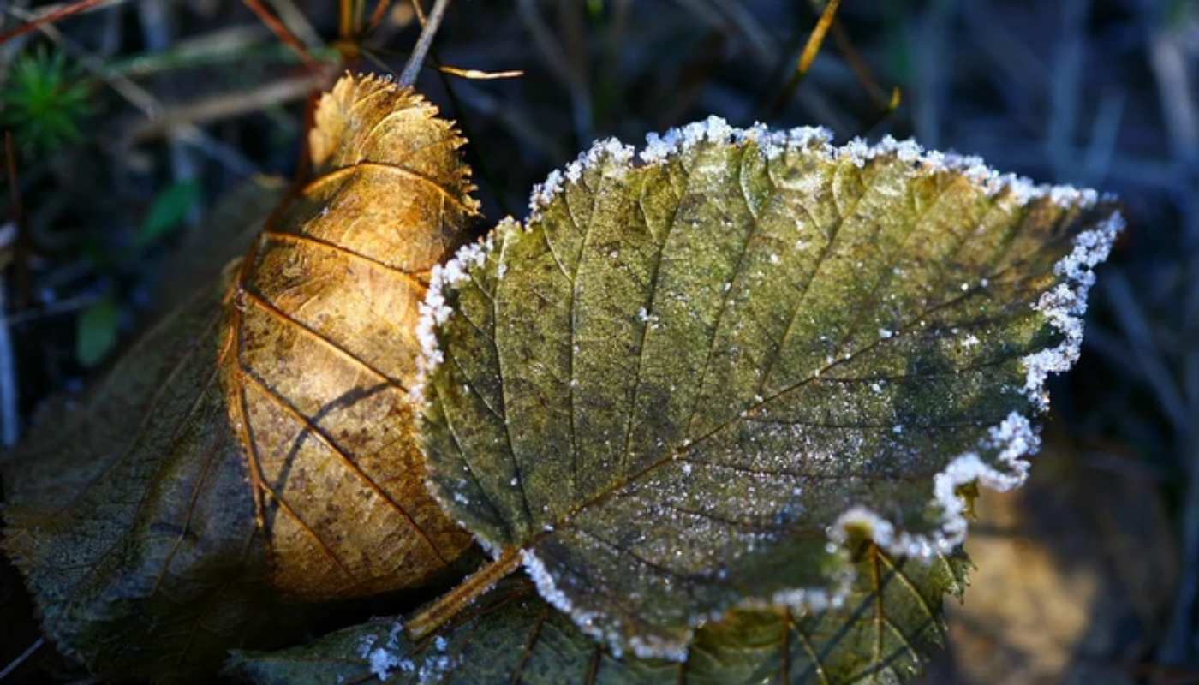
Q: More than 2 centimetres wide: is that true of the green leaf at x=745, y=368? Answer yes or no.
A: yes
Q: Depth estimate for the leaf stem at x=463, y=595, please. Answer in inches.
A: I'd say 4.7 inches.
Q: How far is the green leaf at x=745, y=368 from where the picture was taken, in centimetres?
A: The depth is 12.0 centimetres.
